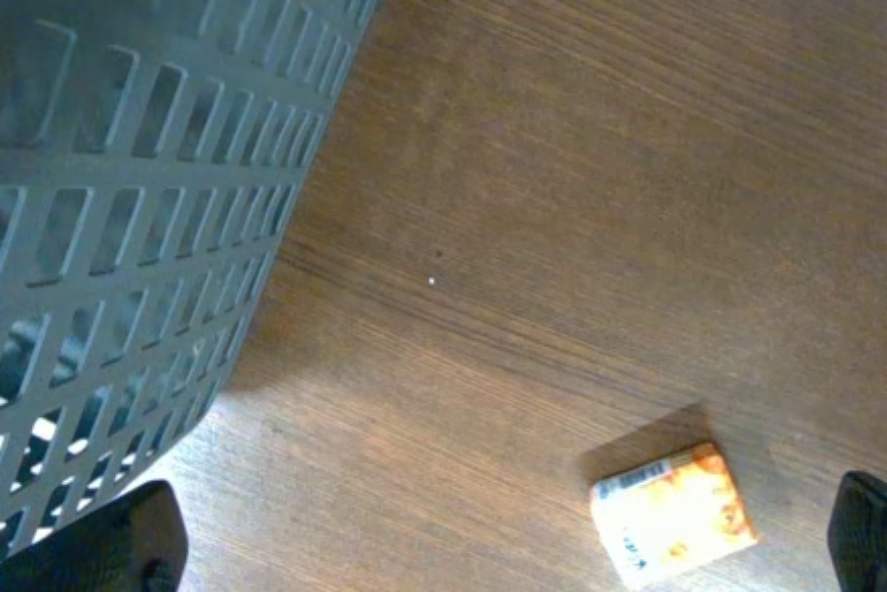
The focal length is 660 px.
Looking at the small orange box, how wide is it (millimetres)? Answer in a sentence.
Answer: I'd say 80 millimeters.
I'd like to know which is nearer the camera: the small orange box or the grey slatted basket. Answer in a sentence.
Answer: The grey slatted basket is closer to the camera.
